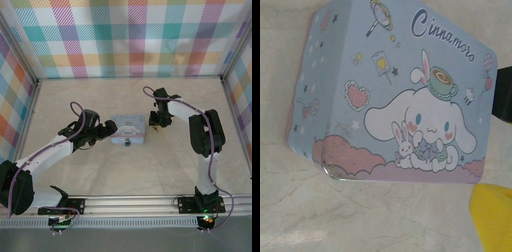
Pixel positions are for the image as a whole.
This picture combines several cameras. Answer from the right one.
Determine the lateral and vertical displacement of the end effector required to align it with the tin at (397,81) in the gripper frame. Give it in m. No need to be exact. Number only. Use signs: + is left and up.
(-0.03, 0.02)

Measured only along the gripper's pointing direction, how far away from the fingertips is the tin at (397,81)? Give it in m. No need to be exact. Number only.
0.08

